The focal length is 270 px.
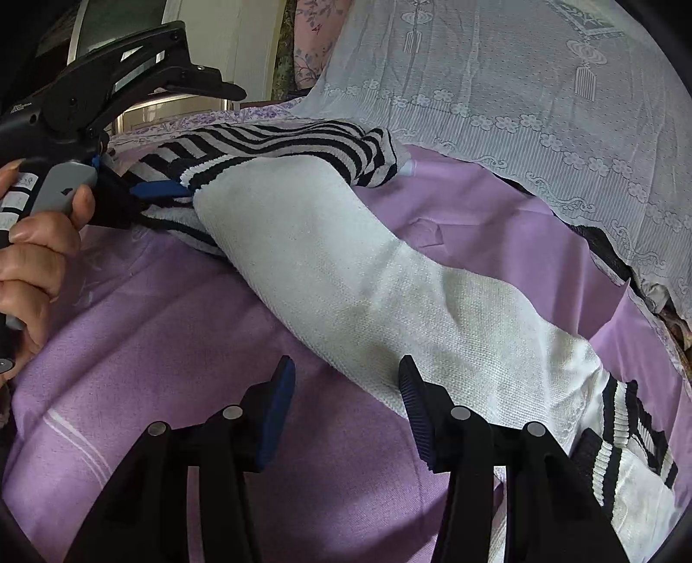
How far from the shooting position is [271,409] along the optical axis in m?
0.080

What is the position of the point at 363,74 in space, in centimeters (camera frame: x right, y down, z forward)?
(4.4, -63.3, 56.4)

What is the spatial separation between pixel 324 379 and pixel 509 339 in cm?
12.7

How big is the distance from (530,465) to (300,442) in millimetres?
92

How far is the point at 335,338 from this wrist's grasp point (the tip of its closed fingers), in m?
0.021

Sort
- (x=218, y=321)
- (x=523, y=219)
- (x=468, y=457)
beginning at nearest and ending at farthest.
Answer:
1. (x=468, y=457)
2. (x=218, y=321)
3. (x=523, y=219)

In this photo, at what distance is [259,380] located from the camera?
0.408ft

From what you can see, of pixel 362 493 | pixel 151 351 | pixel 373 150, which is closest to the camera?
pixel 362 493

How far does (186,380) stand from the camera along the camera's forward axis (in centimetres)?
11.2

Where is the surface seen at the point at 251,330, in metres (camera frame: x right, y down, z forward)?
(-0.055, 0.020, 0.142)

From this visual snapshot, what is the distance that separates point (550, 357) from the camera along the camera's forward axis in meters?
0.159

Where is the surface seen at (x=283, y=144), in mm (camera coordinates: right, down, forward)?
(-65, -152, 232)

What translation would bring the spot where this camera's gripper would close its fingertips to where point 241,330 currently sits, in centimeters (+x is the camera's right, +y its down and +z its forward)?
(-6.1, -1.7, 1.1)

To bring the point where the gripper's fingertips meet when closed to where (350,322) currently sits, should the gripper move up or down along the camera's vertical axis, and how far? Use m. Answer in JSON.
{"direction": "up", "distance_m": 0.021}

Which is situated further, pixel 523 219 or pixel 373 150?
pixel 523 219

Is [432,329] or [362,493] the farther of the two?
[432,329]

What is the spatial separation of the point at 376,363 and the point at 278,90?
62.35 inches

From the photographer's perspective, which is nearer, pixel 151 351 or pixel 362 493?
pixel 362 493

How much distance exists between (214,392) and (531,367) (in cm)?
19.4

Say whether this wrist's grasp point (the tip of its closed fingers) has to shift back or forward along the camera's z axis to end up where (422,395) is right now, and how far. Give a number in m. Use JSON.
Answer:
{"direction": "back", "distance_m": 0.040}

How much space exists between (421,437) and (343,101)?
821 millimetres

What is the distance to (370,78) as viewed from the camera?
55.9 cm

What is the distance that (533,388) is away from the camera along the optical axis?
135mm

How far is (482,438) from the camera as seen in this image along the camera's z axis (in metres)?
0.062

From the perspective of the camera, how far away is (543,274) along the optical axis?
254 mm

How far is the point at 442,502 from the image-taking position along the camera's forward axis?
0.291 feet

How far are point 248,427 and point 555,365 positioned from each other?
21.1cm
